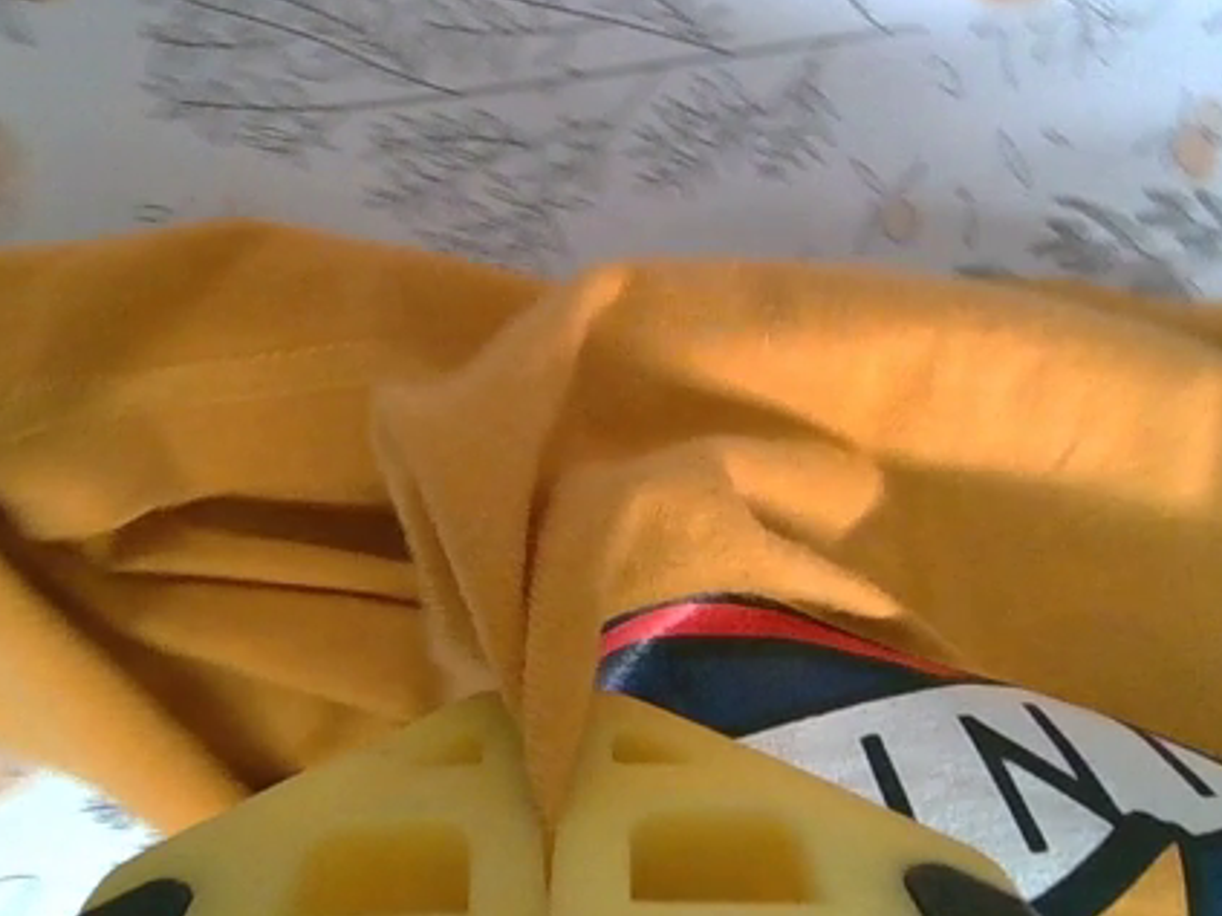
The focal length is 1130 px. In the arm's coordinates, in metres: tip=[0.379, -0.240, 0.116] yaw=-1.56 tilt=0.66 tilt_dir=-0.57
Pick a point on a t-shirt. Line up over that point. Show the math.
T-shirt: at (166, 478)
Going straight down, the gripper lands at: (337, 612)
Error right in the picture: about -0.025 m
Error up in the picture: about 0.021 m
Picture right, in the arm's axes = (cos(yaw), sin(yaw)) = (cos(-1.56), sin(-1.56)) = (0.011, -1.000)
Picture up, in the arm's axes = (-sin(yaw), cos(yaw)) = (1.000, 0.011)
Move = error right * picture right + error up * picture up = -0.025 * (0.011, -1.000) + 0.021 * (1.000, 0.011) = (0.021, 0.025) m
Goal = tip + move = (0.379, -0.240) + (0.021, 0.025) = (0.400, -0.215) m
Distance to move = sqrt(0.021^2 + 0.025^2) = 0.033 m
Lined up before moving (within 0.02 m)? 0.033 >= 0.02, so no
